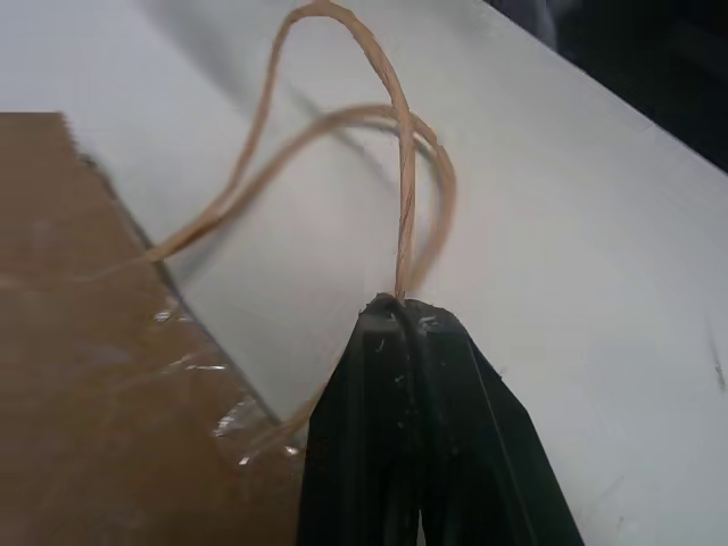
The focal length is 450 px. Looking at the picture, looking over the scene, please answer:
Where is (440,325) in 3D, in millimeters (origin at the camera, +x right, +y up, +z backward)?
(13, -9, -79)

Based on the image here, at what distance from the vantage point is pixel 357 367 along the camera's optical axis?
70 mm

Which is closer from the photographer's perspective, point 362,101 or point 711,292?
point 711,292

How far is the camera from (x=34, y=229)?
0.12 metres

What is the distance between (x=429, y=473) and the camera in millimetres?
61

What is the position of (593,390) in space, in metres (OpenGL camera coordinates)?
(0.056, -0.028, -0.109)

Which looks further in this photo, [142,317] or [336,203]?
[336,203]

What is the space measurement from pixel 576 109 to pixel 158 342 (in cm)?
13.5

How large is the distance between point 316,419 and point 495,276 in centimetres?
7.3

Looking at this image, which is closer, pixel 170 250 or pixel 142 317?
pixel 142 317

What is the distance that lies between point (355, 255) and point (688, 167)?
0.10m

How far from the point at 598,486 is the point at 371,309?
2.69 inches

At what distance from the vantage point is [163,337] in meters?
0.11

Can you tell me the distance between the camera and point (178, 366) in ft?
0.35

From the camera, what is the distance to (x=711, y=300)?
11.2 cm

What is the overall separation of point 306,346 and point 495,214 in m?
0.07

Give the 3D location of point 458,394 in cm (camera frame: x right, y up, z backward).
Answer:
(1.4, -1.7, -6.5)

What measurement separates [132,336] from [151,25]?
145 millimetres

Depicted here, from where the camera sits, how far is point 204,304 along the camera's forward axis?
13.5 centimetres

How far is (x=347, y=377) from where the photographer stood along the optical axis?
6.9cm

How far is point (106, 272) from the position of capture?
0.383 ft
